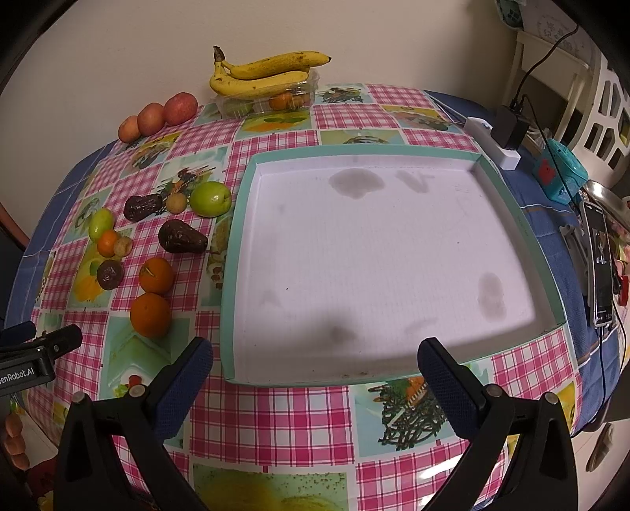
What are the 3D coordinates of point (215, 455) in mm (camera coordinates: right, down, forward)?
(-73, 138, 129)

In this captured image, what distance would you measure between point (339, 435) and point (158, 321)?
165mm

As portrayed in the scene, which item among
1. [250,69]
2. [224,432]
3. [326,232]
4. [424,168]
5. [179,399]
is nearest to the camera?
[179,399]

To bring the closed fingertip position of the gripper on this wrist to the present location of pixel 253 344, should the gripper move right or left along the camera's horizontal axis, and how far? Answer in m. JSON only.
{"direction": "left", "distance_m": 0.047}

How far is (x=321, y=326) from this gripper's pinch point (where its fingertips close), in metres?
0.05

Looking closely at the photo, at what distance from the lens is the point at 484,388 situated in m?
0.06

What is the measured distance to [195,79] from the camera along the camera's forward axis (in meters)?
0.38

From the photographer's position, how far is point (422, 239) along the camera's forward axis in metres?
0.21

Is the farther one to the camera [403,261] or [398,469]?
[403,261]

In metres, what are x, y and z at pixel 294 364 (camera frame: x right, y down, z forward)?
(-0.014, 0.069, 0.166)

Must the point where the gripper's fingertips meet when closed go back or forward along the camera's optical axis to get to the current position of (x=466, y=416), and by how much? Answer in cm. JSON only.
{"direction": "back", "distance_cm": 7.3}

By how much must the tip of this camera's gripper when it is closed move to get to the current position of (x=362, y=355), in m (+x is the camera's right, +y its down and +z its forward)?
(0.035, 0.026, 0.037)

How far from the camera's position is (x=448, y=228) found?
0.702 feet

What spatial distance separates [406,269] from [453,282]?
0.150ft

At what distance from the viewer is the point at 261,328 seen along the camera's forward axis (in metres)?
0.18

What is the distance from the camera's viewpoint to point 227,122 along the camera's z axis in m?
0.36

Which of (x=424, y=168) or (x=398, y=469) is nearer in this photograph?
(x=398, y=469)

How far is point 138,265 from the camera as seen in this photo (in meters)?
0.22

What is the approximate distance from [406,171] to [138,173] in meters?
0.42

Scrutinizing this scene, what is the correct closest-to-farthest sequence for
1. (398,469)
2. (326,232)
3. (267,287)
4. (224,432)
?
(398,469), (224,432), (267,287), (326,232)

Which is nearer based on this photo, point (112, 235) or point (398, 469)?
point (398, 469)

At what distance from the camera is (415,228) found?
0.710 ft

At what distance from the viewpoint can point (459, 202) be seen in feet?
0.76

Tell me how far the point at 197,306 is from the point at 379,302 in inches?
6.11

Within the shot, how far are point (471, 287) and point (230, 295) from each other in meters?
0.20

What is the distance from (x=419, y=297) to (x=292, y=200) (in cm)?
15.6

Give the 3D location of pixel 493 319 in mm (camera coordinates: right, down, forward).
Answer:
(159, 44, 167)
